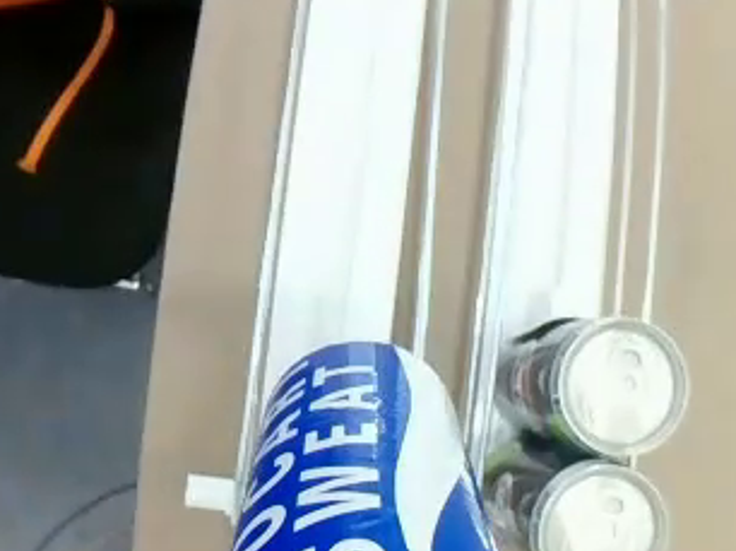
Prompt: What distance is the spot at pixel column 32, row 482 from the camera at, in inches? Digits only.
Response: 52.1

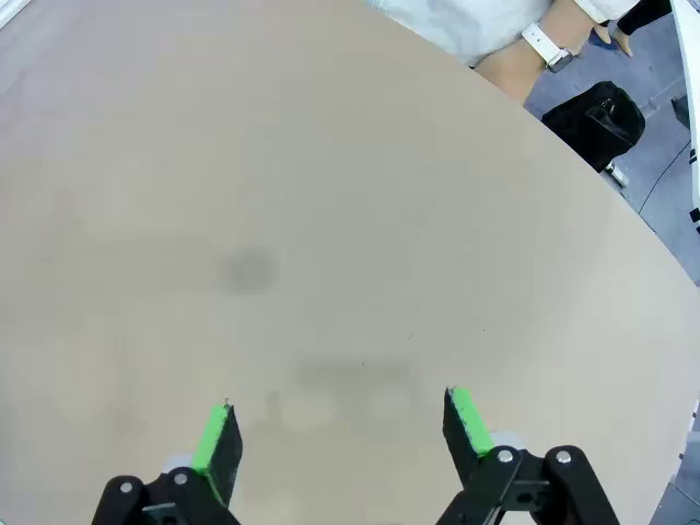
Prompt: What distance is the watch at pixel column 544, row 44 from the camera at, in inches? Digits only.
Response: 16.6

